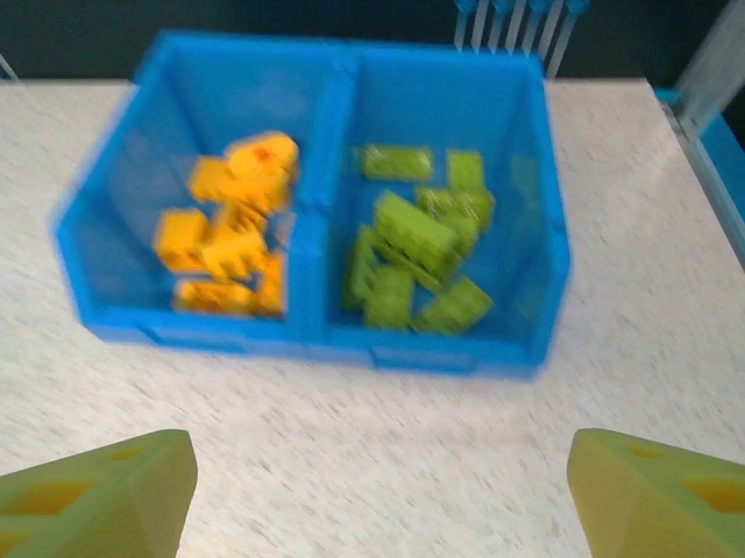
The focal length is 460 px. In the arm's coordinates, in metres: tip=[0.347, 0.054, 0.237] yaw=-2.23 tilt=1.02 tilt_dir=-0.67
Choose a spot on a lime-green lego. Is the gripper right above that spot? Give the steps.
Lime-green lego: pixel (384, 162)
Where the gripper would land: (376, 531)
Offset right in the image ≈ 0.009 m
Offset up in the image ≈ 0.305 m
Image right, in the arm's axes = (cos(yaw), sin(yaw)) = (cos(-2.23), sin(-2.23)) = (-0.612, -0.790)
Image up, in the arm's axes = (-sin(yaw), cos(yaw)) = (0.790, -0.612)
Move = offset right × image right + offset up × image up = 0.009 × (-0.612, -0.790) + 0.305 × (0.790, -0.612) = (0.235, -0.194) m
Goal = tip + move = (0.347, 0.054) + (0.235, -0.194) = (0.582, -0.140) m
Distance to move = √(0.235² + (-0.194)²) = 0.305 m
Lined up (within 0.02 m)? 0.305 ≥ 0.02, so no
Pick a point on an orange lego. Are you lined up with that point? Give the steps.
Orange lego: pixel (194, 295)
Where the gripper would land: (376, 531)
Offset right in the image ≈ -0.137 m
Offset up in the image ≈ 0.156 m
Image right, in the arm's axes = (cos(yaw), sin(yaw)) = (cos(-2.23), sin(-2.23)) = (-0.612, -0.790)
Image up, in the arm's axes = (-sin(yaw), cos(yaw)) = (0.790, -0.612)
Move = offset right × image right + offset up × image up = -0.137 × (-0.612, -0.790) + 0.156 × (0.790, -0.612) = (0.207, 0.013) m
Goal = tip + move = (0.347, 0.054) + (0.207, 0.013) = (0.554, 0.067) m
Distance to move = √(0.207² + 0.013²) = 0.207 m
Lined up (within 0.02 m)? 0.207 ≥ 0.02, so no
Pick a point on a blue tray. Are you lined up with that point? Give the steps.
Blue tray: pixel (213, 90)
Where the gripper would land: (376, 531)
Offset right in the image ≈ -0.141 m
Offset up in the image ≈ 0.332 m
Image right, in the arm's axes = (cos(yaw), sin(yaw)) = (cos(-2.23), sin(-2.23)) = (-0.612, -0.790)
Image up, in the arm's axes = (-sin(yaw), cos(yaw)) = (0.790, -0.612)
Move = offset right × image right + offset up × image up = -0.141 × (-0.612, -0.790) + 0.332 × (0.790, -0.612) = (0.349, -0.092) m
Goal = tip + move = (0.347, 0.054) + (0.349, -0.092) = (0.696, -0.038) m
Distance to move = √(0.349² + (-0.092)²) = 0.361 m
Lined up (within 0.02 m)? 0.361 ≥ 0.02, so no
